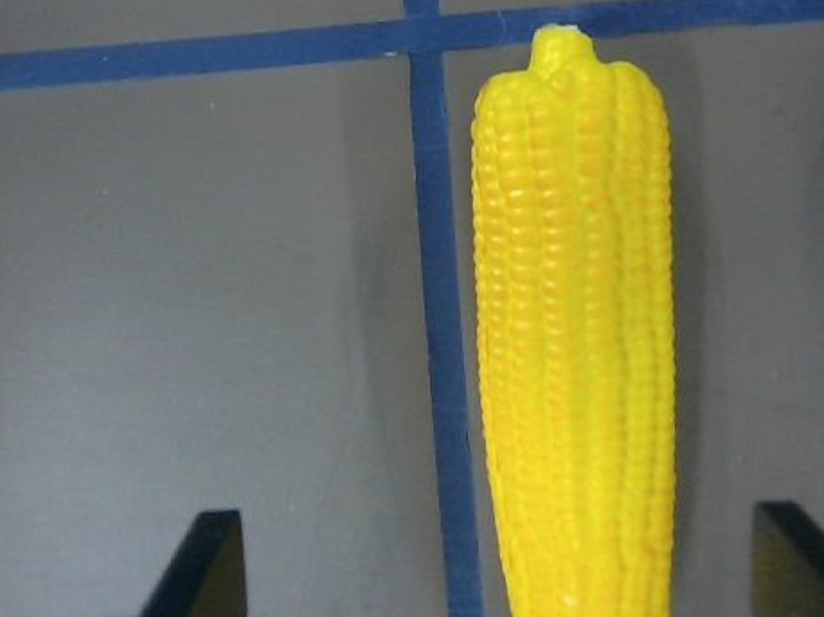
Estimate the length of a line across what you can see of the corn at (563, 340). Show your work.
Physical size ≈ 4.7 cm
Endpoints: (477, 342), (674, 338)
Apparent size = sqrt((674 - 477)^2 + (342 - 338)^2) = 197 px
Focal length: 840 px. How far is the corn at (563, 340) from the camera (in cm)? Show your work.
Depth = focal length * physical size / apparent size = 840 * 4.7 / 197 = 20.0 cm
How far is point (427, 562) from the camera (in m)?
0.237
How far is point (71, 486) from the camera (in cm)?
23.7
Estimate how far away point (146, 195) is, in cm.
23.5
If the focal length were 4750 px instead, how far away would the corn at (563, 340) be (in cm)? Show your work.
Depth = focal length * physical size / apparent size = 4750 * 4.7 / 197 = 113.3 cm
